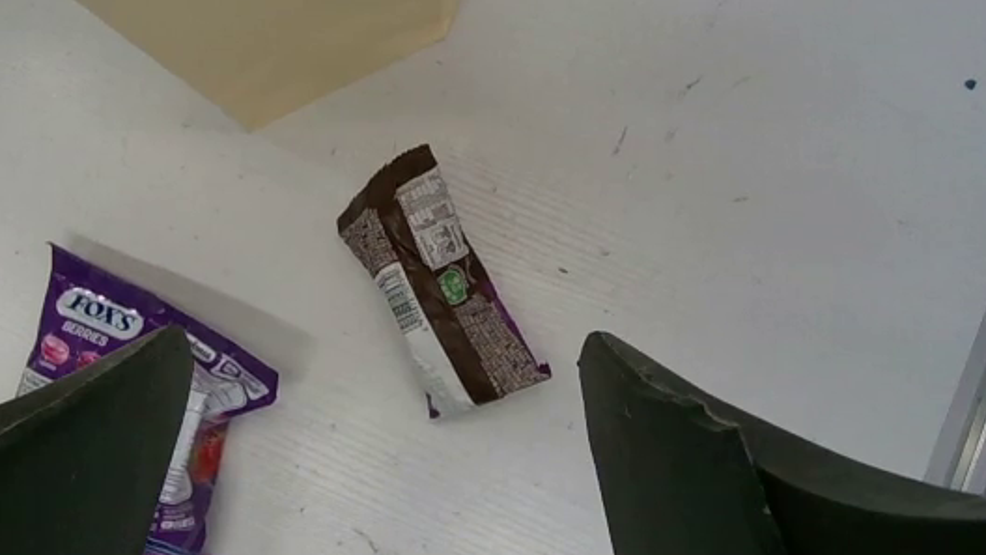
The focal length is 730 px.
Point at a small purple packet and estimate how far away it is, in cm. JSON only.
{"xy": [98, 311], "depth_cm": 35.4}
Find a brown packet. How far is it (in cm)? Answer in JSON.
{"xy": [400, 227], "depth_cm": 33.1}
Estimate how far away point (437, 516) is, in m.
0.354
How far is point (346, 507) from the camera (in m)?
0.357
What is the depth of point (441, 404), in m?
0.339
